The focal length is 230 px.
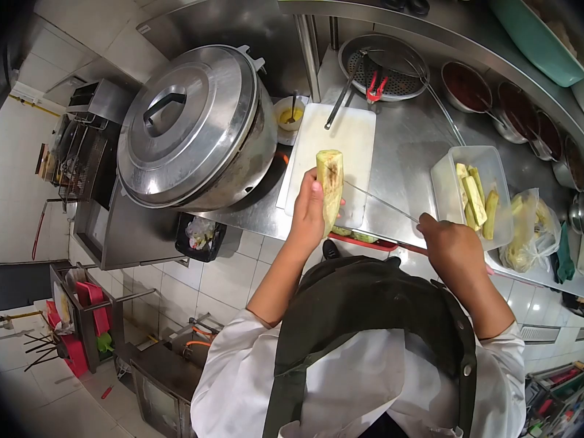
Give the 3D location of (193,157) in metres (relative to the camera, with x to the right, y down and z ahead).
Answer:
(-0.219, -0.134, 0.452)

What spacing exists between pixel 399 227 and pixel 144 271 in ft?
6.622

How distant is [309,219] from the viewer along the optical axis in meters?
0.304

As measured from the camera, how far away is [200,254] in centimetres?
112.2

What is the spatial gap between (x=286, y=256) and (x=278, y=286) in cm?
5.1

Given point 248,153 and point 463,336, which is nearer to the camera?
point 463,336

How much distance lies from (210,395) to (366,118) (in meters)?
0.661

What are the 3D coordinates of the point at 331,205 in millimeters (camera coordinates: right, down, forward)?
(60, -21, 340)

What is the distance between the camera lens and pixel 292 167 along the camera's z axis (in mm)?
589

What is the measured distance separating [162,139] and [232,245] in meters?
1.075

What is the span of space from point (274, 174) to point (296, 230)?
0.554 m

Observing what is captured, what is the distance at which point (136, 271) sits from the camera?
5.597 feet

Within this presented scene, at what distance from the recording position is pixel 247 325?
328mm

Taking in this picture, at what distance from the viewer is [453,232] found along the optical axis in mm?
226

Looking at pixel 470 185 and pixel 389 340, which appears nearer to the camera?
pixel 389 340

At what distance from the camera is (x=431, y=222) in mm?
252

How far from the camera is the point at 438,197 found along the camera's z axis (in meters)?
0.485

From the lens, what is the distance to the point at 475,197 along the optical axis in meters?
0.409

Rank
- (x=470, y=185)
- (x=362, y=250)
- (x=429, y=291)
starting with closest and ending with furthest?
(x=429, y=291)
(x=470, y=185)
(x=362, y=250)

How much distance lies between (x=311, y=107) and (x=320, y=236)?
0.434 meters

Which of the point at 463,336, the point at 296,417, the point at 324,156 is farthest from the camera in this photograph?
the point at 324,156

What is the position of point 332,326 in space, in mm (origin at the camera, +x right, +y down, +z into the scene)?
(40, 111, 211)

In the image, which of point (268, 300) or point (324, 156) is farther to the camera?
point (268, 300)
